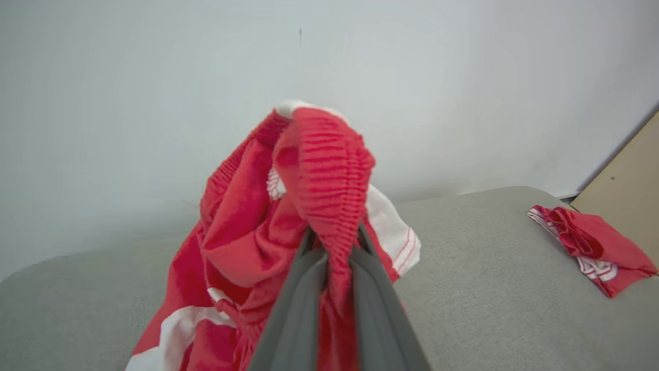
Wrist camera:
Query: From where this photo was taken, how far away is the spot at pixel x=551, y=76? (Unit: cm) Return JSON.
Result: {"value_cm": 63.2}
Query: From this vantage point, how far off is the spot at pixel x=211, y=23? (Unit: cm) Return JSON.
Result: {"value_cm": 34.4}
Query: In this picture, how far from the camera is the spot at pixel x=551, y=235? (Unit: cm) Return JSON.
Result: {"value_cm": 46.8}
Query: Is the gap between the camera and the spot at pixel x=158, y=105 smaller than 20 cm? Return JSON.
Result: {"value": false}
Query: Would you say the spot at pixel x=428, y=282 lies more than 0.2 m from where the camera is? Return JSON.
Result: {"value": true}
